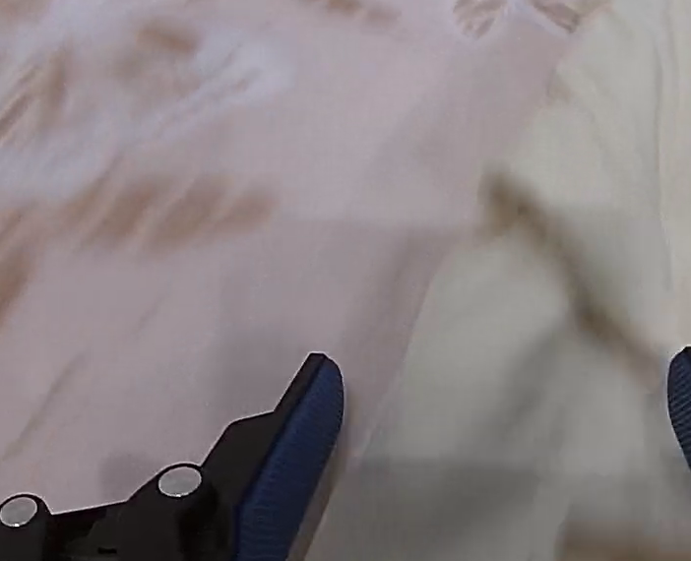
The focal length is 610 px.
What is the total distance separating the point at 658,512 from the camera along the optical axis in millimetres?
114

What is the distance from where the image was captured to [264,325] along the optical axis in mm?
138

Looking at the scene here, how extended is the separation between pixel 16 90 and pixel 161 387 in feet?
0.286

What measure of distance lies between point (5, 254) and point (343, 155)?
91 millimetres

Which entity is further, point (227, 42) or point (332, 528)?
point (227, 42)

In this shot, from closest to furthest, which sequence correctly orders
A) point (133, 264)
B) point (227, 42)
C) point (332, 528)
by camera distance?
point (332, 528) < point (133, 264) < point (227, 42)

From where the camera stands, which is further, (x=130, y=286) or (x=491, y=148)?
(x=491, y=148)

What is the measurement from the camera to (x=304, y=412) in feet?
0.331

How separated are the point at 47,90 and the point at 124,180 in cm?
3.6

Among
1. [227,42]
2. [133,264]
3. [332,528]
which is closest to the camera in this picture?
[332,528]

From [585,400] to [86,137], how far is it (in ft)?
0.438

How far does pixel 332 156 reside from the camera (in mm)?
157

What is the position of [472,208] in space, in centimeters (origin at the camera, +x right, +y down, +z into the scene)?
(3.5, -2.0, 16.2)

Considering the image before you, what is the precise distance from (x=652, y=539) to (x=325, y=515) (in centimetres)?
7.0

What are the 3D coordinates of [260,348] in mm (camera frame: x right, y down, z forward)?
(-20, 15, 136)

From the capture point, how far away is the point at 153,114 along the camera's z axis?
0.149 m

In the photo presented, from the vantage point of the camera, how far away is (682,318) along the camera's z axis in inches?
5.13

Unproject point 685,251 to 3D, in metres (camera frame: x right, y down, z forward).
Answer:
(0.086, -0.006, 0.137)

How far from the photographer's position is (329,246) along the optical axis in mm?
149

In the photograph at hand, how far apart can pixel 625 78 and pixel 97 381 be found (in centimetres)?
15.3

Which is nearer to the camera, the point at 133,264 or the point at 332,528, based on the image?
the point at 332,528

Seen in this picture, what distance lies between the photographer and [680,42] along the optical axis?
0.536 feet

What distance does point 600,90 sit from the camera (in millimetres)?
142
